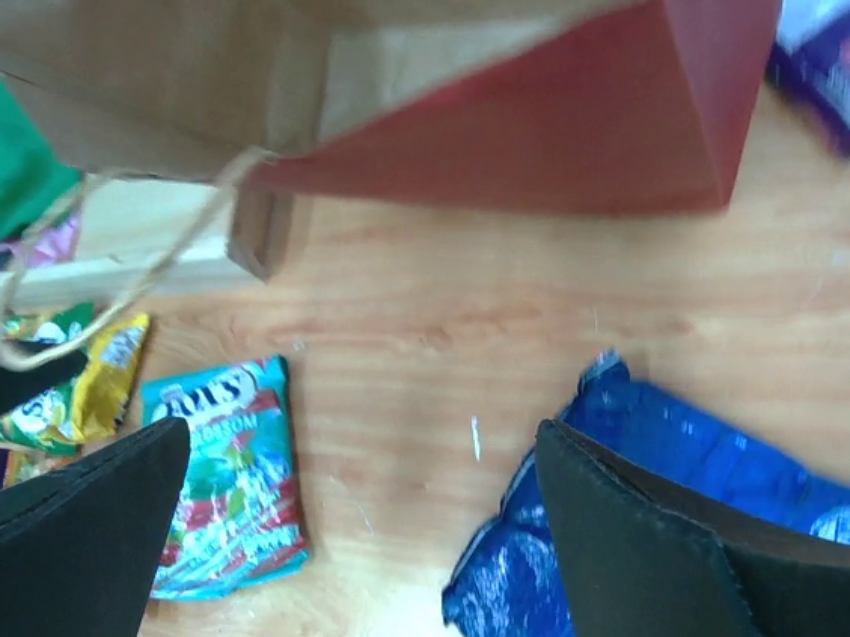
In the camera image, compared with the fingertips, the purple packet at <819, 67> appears higher.
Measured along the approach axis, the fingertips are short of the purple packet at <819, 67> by 25 centimeters.
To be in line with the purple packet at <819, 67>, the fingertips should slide 25 centimeters to the right.
